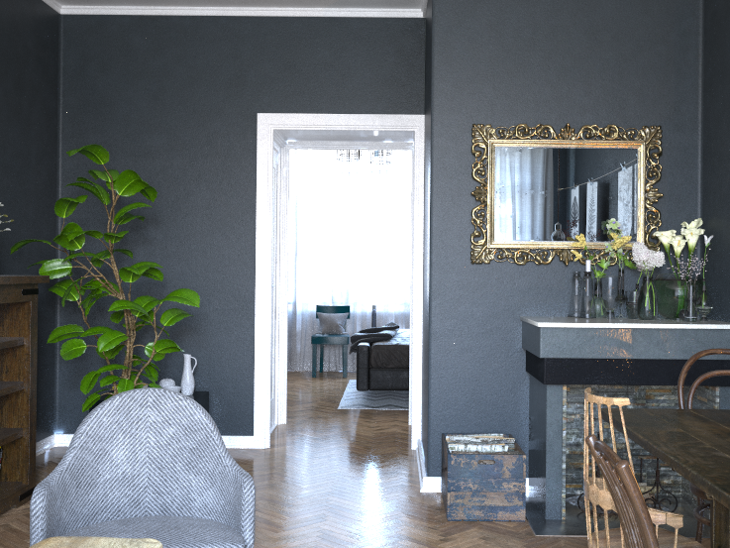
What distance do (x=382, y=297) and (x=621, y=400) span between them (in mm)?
8030

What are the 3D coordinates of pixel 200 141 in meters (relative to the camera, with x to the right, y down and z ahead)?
(-1.12, -0.91, 6.04)

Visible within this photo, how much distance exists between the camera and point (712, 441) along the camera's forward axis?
254cm

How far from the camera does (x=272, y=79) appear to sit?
6018 millimetres

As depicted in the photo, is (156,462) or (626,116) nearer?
(156,462)

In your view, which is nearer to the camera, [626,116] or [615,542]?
[615,542]

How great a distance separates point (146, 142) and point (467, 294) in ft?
8.51

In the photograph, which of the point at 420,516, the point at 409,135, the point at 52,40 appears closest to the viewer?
the point at 420,516

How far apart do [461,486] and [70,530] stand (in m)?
2.06

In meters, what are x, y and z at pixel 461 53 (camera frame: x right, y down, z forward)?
(0.53, -1.22, 4.84)

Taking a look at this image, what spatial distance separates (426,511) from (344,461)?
1249mm

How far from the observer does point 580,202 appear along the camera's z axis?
4.80 metres

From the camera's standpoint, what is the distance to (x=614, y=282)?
15.0 feet

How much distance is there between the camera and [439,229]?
4847mm

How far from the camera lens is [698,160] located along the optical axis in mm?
4799

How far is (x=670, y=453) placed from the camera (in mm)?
2371

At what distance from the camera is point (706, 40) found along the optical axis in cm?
474

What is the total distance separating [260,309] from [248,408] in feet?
2.25

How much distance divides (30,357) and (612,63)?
3496 millimetres

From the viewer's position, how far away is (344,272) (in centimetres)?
1054

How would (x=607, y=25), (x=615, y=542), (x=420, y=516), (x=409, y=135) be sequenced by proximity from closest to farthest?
(x=615, y=542)
(x=420, y=516)
(x=607, y=25)
(x=409, y=135)

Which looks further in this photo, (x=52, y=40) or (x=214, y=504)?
(x=52, y=40)

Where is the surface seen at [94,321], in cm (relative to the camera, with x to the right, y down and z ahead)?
(-185, 32, 606)
